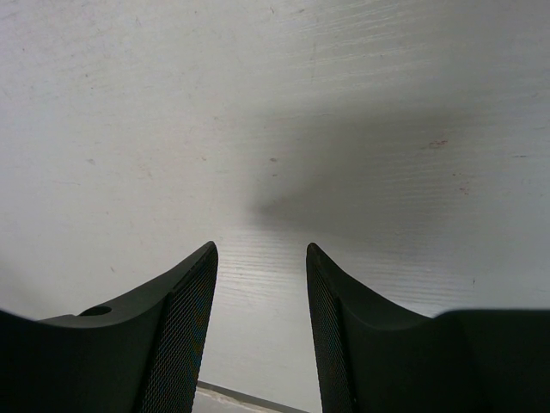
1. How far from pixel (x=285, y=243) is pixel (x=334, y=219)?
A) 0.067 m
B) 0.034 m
B
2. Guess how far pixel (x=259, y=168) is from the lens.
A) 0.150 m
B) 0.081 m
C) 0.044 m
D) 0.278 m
A
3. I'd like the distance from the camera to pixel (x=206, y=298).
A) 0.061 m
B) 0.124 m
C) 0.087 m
B
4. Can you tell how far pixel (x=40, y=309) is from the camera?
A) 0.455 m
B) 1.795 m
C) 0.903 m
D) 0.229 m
A
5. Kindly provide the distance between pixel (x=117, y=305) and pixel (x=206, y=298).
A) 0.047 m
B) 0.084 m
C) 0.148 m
A
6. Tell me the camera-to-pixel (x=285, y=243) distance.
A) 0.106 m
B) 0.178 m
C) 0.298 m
B
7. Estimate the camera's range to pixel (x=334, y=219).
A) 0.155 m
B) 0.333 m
A
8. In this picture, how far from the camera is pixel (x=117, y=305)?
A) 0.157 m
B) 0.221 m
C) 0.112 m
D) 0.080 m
D
